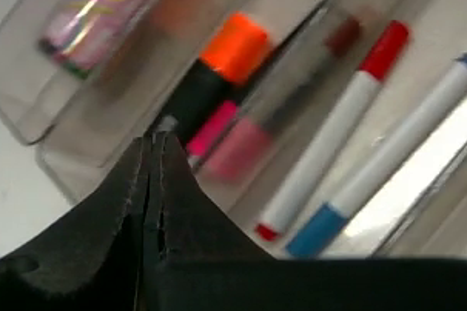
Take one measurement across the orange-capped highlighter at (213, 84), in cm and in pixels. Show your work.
Real size ≈ 2.6 cm
Edge pixels: (190, 68), (228, 96)
Size in the image = √((228 − 190)² + (96 − 68)²) = 47 px
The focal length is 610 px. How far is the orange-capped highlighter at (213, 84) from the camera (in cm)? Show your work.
Distance = focal length × real size / size in the image = 610 × 2.6 / 47 = 33.7 cm
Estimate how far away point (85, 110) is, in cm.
32.9
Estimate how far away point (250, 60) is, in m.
0.32
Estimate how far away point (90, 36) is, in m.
0.34
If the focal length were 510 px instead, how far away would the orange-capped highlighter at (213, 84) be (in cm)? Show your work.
Distance = focal length × real size / size in the image = 510 × 2.6 / 47 = 28.2 cm
